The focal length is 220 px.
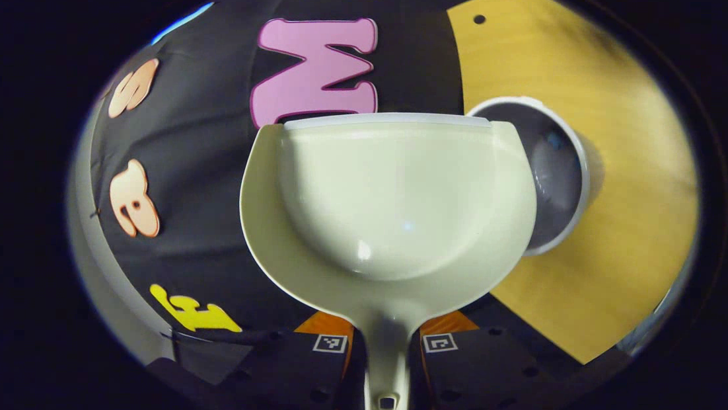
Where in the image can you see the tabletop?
[621, 168]

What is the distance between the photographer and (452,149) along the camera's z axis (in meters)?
0.139

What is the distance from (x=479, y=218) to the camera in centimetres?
13.4

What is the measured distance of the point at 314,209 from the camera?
0.156 m

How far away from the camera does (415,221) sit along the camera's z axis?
14.3cm

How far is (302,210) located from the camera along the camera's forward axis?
6.22 inches

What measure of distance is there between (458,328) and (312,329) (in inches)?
2.94

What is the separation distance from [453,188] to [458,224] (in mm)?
30

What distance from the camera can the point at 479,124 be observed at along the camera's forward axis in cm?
13.5

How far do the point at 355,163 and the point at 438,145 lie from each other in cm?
6.3

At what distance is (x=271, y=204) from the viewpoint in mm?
151

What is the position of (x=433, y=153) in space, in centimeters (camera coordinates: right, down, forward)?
(5.0, -4.3, 14.2)

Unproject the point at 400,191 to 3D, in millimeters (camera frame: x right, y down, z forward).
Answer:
(25, -11, 146)

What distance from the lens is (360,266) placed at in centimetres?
14.7

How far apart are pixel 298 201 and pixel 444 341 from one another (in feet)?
0.470
